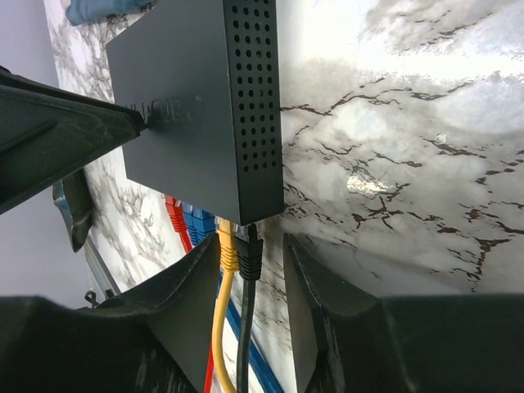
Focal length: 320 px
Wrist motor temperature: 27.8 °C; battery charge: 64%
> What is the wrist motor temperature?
The wrist motor temperature is 27.8 °C.
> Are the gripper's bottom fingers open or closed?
The fingers at the bottom are open, with a gap between them.
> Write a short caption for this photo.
A robot gripper works near a black box with colourful cables on a marbled surface.
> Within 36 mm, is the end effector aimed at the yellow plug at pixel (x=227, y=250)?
yes
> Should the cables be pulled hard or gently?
Gently
